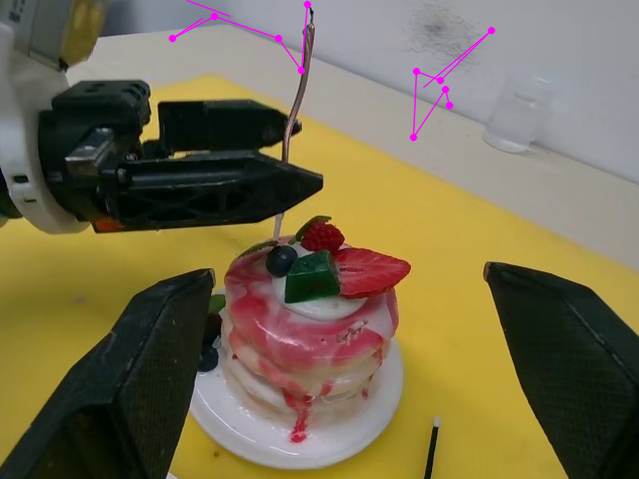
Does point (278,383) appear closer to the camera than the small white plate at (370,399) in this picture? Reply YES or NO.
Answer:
YES
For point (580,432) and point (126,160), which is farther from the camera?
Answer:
point (126,160)
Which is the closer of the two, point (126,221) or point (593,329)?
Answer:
The nearer one is point (593,329).
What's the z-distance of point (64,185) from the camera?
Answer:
Point (64,185) sits about 14.3 cm away.
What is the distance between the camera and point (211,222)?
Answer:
Roughly 15.0 cm.
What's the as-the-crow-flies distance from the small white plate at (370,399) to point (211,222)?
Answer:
Somewhere around 12.2 cm.
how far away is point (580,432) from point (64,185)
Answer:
16.7 cm or so.
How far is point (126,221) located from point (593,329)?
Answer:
That's roughly 14.2 cm.
